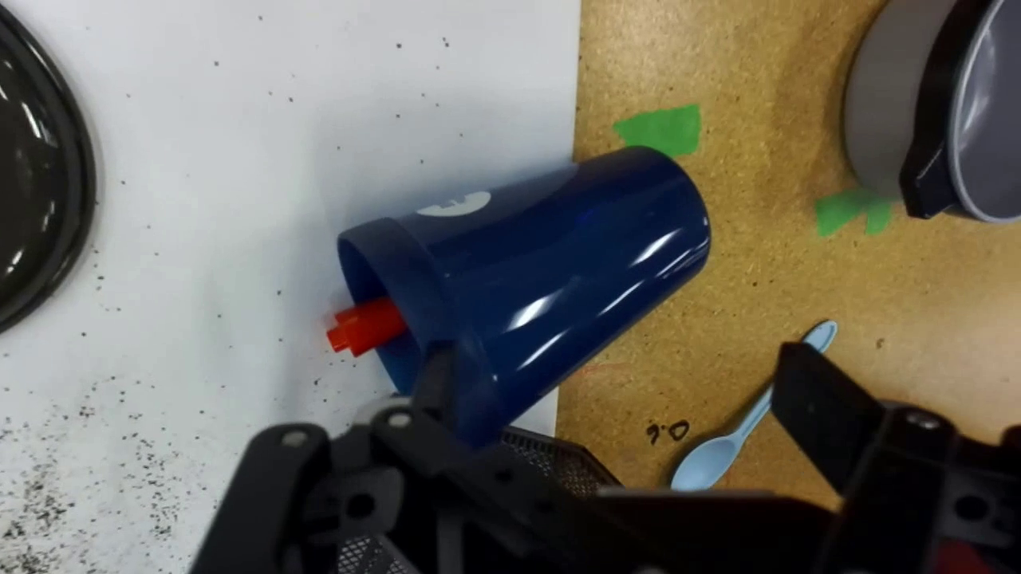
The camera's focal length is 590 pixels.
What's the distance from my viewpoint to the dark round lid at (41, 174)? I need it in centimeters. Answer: 16.6 cm
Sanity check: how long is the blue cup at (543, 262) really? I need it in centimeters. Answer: 12.6 cm
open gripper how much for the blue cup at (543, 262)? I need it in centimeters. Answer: 6.8 cm
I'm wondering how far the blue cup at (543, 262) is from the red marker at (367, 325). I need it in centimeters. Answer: 6.6 cm
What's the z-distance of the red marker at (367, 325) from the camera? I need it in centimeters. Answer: 19.9 cm
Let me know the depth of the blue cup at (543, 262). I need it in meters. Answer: 0.178 m
